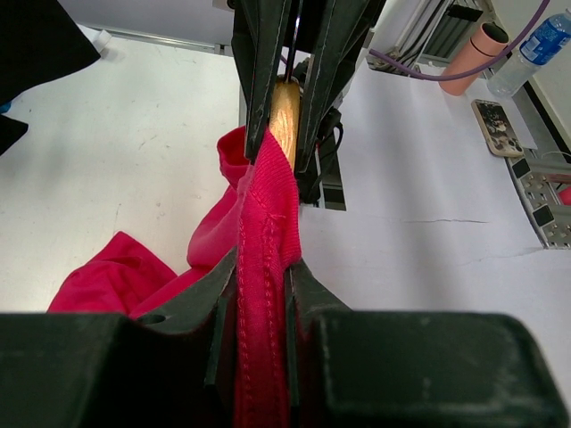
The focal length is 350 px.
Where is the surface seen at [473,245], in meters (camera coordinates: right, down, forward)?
(0.325, 0.047, 0.580)

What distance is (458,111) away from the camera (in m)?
0.746

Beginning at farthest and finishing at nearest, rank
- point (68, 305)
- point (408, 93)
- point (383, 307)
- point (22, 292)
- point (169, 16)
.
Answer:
1. point (408, 93)
2. point (169, 16)
3. point (383, 307)
4. point (22, 292)
5. point (68, 305)

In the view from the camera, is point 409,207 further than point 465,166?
No

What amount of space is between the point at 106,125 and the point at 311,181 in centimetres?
31.7

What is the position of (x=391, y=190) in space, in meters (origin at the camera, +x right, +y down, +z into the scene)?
(0.191, -0.046, 0.594)

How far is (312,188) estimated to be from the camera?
0.530 m

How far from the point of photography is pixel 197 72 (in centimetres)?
61.3

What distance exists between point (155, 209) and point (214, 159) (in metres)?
0.122

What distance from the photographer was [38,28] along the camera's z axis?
0.300 m

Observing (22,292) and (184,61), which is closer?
(22,292)

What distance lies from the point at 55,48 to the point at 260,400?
359mm

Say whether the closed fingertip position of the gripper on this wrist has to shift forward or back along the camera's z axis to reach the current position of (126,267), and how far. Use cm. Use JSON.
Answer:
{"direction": "forward", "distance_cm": 23.6}

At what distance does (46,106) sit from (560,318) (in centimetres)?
85.1

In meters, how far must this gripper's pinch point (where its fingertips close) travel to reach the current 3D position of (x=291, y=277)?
0.043

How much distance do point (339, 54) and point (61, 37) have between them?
0.984ft

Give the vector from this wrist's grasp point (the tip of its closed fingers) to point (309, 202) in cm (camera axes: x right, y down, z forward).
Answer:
(5.2, -3.9, 38.6)

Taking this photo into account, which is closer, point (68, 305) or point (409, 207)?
point (68, 305)

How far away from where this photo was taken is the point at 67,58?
32.2 cm

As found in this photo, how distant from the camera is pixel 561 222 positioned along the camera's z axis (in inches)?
24.48

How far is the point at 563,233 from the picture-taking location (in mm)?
626

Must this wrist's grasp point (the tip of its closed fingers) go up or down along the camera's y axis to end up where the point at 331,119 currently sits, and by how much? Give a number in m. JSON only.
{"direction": "up", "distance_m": 0.146}

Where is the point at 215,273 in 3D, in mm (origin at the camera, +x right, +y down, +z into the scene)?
(-20, 18, 112)

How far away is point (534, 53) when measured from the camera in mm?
711

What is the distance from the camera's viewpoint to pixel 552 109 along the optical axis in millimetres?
2098

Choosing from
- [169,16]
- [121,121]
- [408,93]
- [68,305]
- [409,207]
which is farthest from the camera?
[408,93]

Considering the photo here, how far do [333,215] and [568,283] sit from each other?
428 mm
